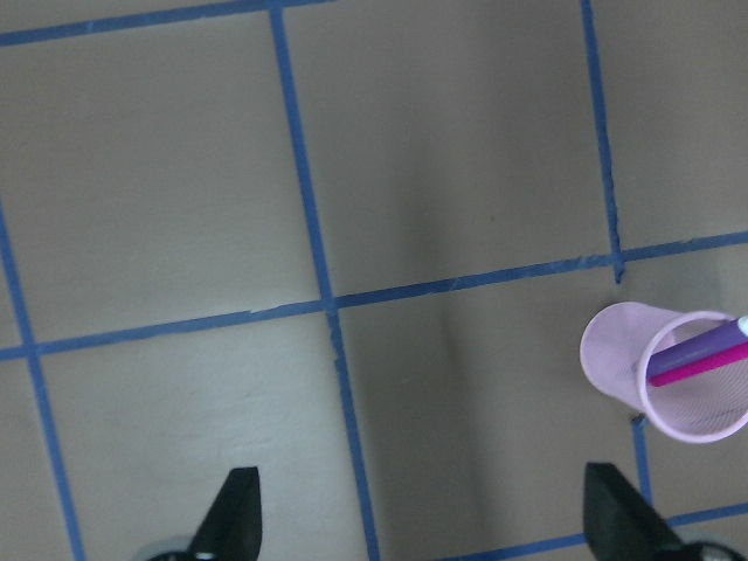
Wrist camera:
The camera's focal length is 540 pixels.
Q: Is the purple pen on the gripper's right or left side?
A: right
